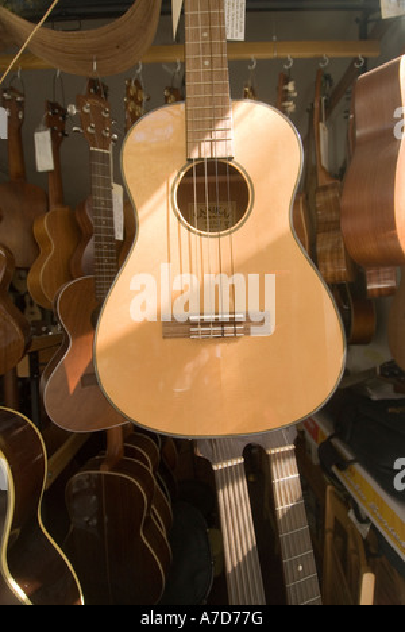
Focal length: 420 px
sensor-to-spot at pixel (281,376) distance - 48 centimeters.
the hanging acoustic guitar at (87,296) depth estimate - 69 centimeters.
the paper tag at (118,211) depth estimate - 70 centimeters.
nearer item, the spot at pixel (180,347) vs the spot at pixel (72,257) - The spot at pixel (180,347).
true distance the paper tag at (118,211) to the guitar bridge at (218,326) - 33 centimeters.
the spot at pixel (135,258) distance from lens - 48 centimeters.
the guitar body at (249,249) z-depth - 49 centimeters.
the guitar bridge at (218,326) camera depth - 48 centimeters.
